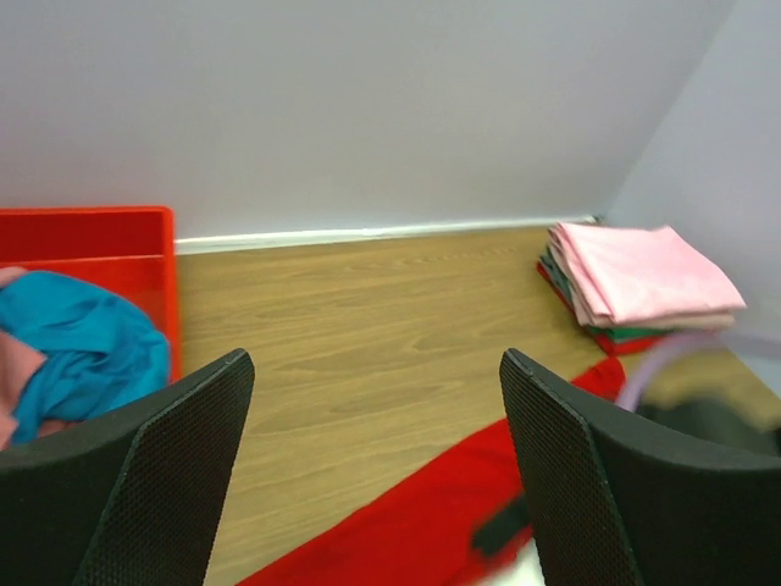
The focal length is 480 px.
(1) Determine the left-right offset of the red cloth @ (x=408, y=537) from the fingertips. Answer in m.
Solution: Right 0.021 m
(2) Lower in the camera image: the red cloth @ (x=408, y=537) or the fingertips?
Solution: The red cloth @ (x=408, y=537)
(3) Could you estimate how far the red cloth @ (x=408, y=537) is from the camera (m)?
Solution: 0.477 m
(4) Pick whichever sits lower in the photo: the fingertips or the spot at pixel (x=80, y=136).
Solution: The fingertips
